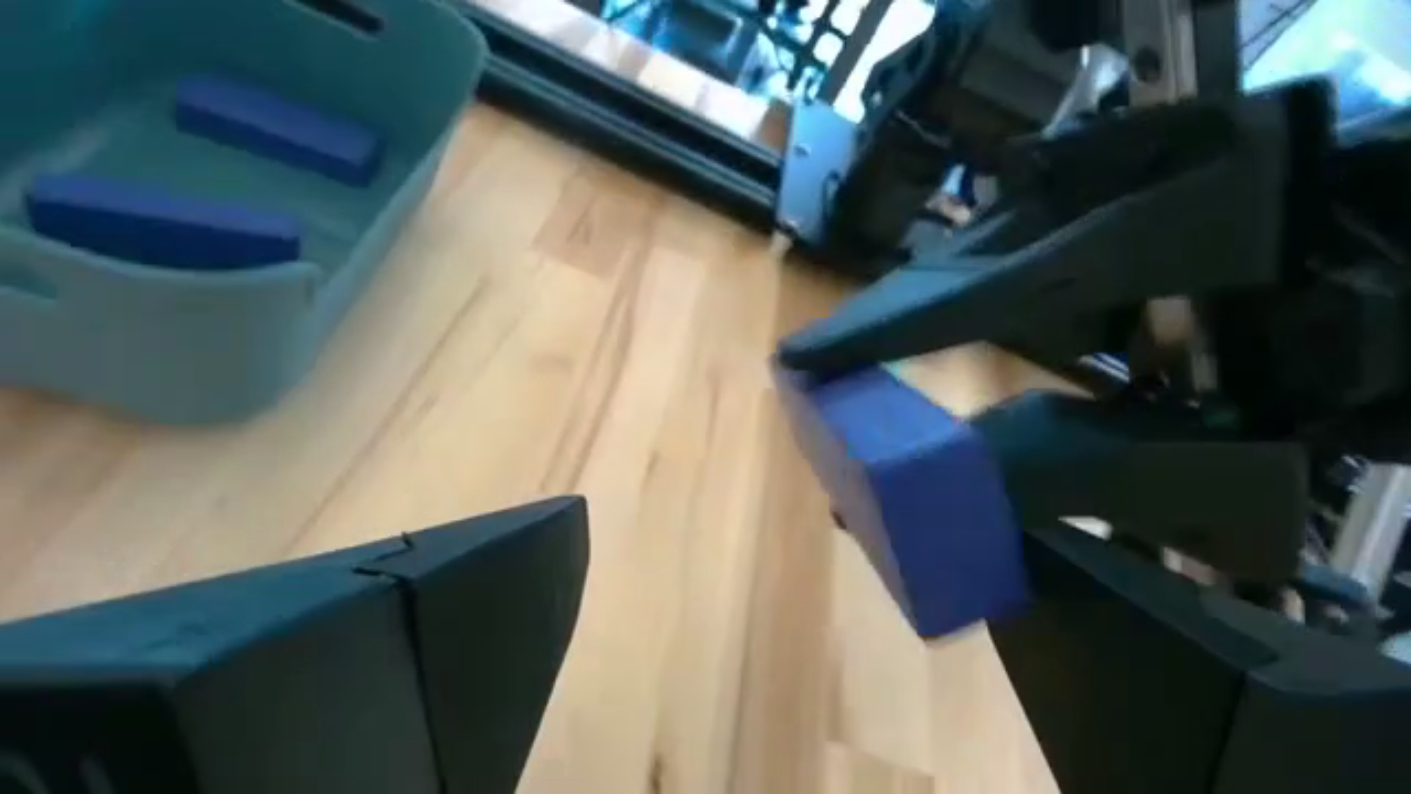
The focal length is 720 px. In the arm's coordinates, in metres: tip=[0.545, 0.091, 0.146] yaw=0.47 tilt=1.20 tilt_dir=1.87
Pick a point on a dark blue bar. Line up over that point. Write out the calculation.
Dark blue bar: pixel (905, 497)
Spot straight below the gripper: (778, 530)
Gap right in the picture ≈ 0.004 m
Gap up in the picture ≈ -0.012 m, ignoring height (the point only appears above the landing spot because of the viewpoint)
Picture right, in the arm's axes = (cos(yaw), sin(yaw)) = (cos(0.47), sin(0.47)) = (0.892, 0.453)
Picture up, in the arm's axes = (-sin(yaw), cos(yaw)) = (-0.453, 0.892)
Move = gap right × picture right + gap up × picture up = 0.004 × (0.892, 0.453) + (-0.012) × (-0.453, 0.892) = (0.009, -0.009) m
New position = tip + move = (0.545, 0.091) + (0.009, -0.009) = (0.554, 0.082) m
Length of the move = √(0.009² + (-0.009)²) = 0.013 m
Lined up before moving (within 0.02 m)? 0.013 < 0.02, so yes
